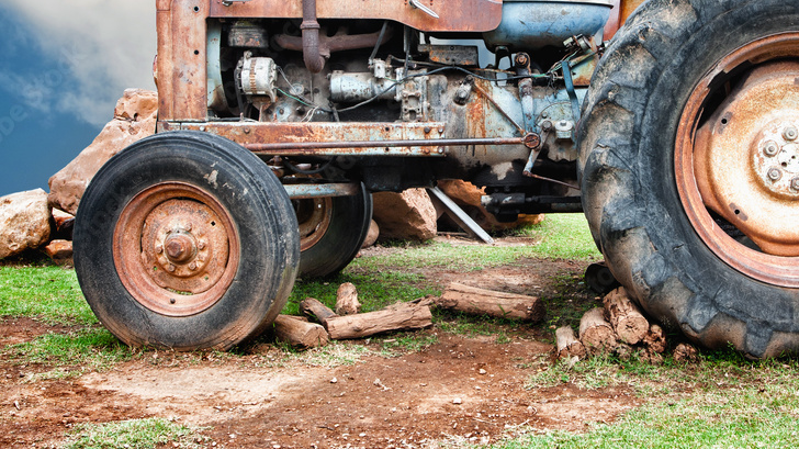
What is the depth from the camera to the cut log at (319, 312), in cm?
402.3
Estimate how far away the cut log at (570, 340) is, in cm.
323.6
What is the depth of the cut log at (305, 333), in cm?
360.4
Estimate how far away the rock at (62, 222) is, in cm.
699.6
